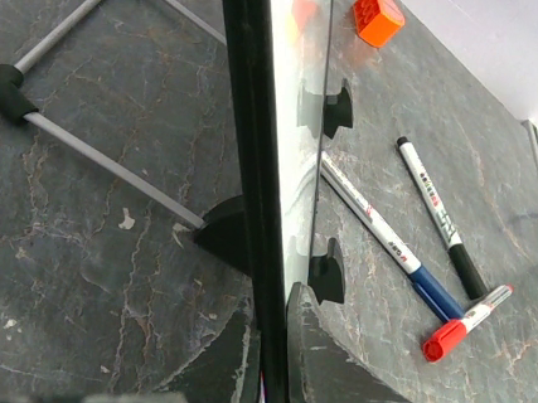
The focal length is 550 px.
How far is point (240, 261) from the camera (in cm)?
24.8
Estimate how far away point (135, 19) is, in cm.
30.2
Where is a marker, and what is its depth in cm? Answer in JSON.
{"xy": [473, 282], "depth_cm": 38.0}
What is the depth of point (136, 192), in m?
0.234
